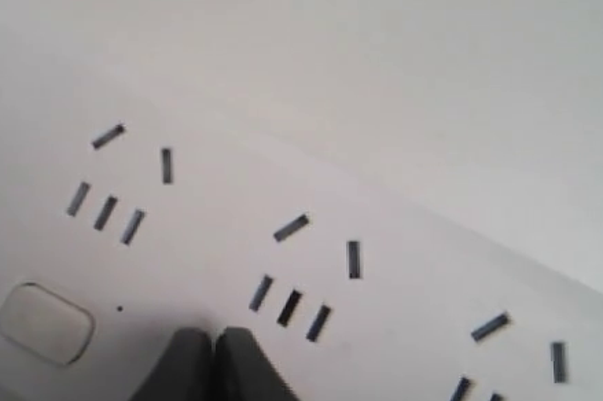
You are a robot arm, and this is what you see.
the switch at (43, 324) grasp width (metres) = 0.012
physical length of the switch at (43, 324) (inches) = 0.8
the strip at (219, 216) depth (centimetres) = 13.6
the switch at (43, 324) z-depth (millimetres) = 137
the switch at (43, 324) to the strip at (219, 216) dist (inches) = 1.6
